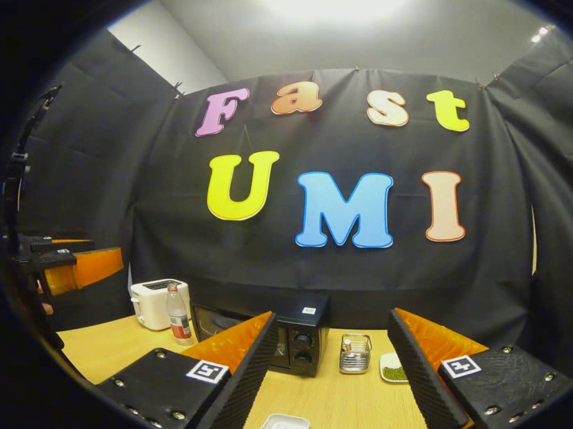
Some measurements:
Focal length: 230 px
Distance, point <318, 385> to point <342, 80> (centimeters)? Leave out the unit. 130.4
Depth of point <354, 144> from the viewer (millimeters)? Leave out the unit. 786
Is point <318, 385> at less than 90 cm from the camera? Yes.
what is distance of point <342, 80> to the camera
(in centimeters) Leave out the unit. 87.2
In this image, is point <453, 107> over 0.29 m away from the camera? Yes.
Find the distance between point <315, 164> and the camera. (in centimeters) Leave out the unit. 81.1
